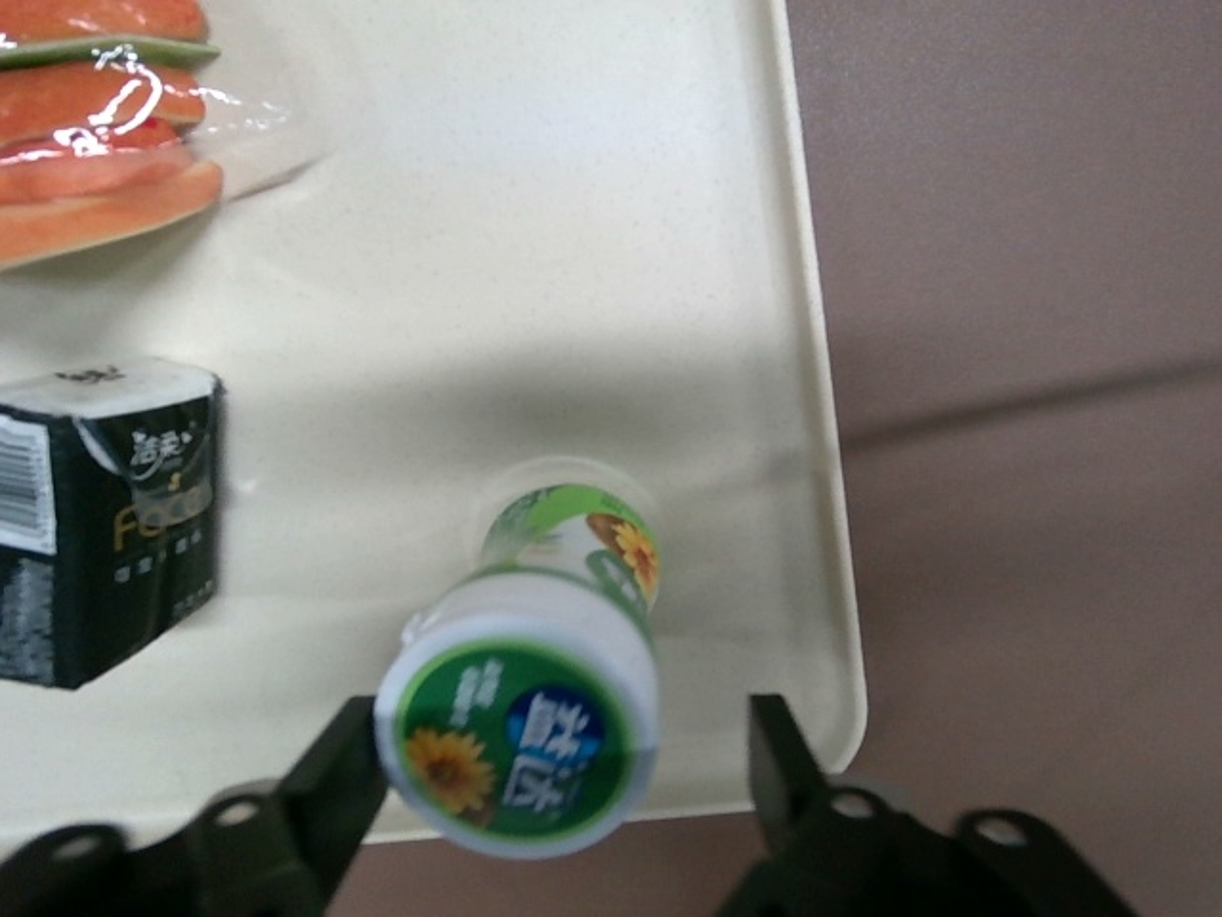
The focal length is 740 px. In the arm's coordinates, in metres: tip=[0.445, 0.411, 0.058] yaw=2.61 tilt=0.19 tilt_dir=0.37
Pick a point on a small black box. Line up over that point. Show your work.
Small black box: at (100, 522)
Where the gripper would land: (573, 712)
Error right in the image ≈ -0.118 m
Error up in the image ≈ 0.034 m
Image right, in the arm's axes = (cos(yaw), sin(yaw)) = (cos(2.61), sin(2.61)) = (-0.862, 0.507)
Image up, in the arm's axes = (-sin(yaw), cos(yaw)) = (-0.507, -0.862)
Move = error right · image right + error up · image up = -0.118 · (-0.862, 0.507) + 0.034 · (-0.507, -0.862) = (0.084, -0.089) m
Target = tip + move = (0.445, 0.411) + (0.084, -0.089) = (0.529, 0.322) m
Distance to move = √(0.084² + (-0.089)²) = 0.122 m
Lined up to begin with (within 0.02 m)? 0.122 ≥ 0.02, so no
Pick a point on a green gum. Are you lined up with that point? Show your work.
Green gum: at (529, 696)
Where the gripper would land: (573, 712)
Error right in the image ≈ -0.004 m
Error up in the image ≈ 0.016 m
Image right, in the arm's axes = (cos(yaw), sin(yaw)) = (cos(2.61), sin(2.61)) = (-0.862, 0.507)
Image up, in the arm's axes = (-sin(yaw), cos(yaw)) = (-0.507, -0.862)
Move = error right · image right + error up · image up = -0.004 · (-0.862, 0.507) + 0.016 · (-0.507, -0.862) = (-0.005, -0.016) m
Target = tip + move = (0.445, 0.411) + (-0.005, -0.016) = (0.440, 0.395) m
Distance to move = √((-0.005)² + (-0.016)²) = 0.017 m
Lined up (within 0.02 m)? 0.017 < 0.02, so yes
